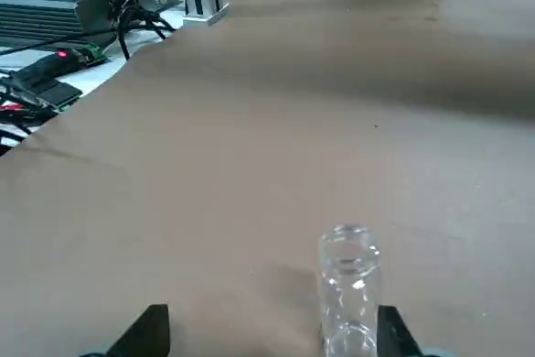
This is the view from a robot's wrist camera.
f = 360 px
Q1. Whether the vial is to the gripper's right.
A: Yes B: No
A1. A

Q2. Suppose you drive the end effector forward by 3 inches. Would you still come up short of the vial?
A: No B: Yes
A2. A

